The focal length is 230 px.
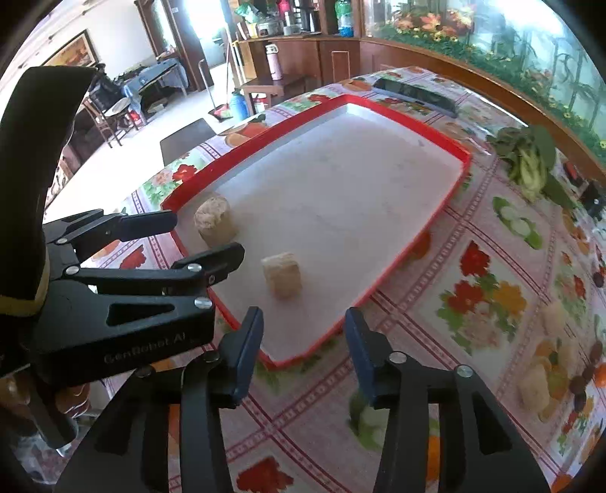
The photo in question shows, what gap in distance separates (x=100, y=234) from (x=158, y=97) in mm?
4123

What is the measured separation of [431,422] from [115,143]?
12.840 feet

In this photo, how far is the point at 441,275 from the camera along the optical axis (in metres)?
0.166

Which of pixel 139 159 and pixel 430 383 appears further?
pixel 139 159

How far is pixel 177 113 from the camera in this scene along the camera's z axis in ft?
7.478

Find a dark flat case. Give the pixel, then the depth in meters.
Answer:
(416, 93), 0.316 meters

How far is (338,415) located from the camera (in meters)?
0.127

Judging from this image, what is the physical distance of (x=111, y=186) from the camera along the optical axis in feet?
5.545

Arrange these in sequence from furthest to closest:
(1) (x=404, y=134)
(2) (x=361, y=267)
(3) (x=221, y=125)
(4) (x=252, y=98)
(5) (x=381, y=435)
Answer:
(3) (x=221, y=125) > (4) (x=252, y=98) > (1) (x=404, y=134) > (2) (x=361, y=267) > (5) (x=381, y=435)

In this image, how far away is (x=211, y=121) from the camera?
1.883m

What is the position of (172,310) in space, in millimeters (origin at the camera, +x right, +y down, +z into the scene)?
(-47, 21, 74)

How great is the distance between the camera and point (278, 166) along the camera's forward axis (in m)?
0.247

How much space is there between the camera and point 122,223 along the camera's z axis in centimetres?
12.7

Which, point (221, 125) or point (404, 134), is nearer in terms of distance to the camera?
point (404, 134)

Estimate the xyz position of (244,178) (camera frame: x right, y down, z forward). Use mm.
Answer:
(-62, -82, 244)

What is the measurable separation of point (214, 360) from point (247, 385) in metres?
0.015

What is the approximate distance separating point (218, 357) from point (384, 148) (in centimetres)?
27.1

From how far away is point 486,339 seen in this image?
13.3 cm
